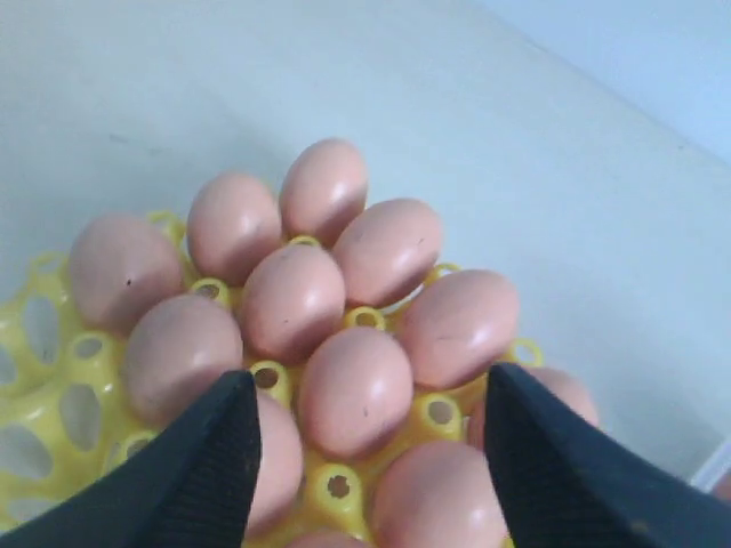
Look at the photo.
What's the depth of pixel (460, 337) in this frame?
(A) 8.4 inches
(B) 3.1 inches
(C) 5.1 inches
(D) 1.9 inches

(A)

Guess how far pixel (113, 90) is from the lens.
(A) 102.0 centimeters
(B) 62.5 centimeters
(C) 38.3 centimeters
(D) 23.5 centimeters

(C)

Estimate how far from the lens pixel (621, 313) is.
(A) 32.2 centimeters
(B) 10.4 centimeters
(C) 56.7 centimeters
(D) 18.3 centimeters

(A)

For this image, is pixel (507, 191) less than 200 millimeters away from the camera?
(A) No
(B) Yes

(A)

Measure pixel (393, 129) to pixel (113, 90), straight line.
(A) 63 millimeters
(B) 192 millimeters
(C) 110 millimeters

(B)

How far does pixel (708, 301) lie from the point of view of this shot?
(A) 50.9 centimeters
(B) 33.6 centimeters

(B)

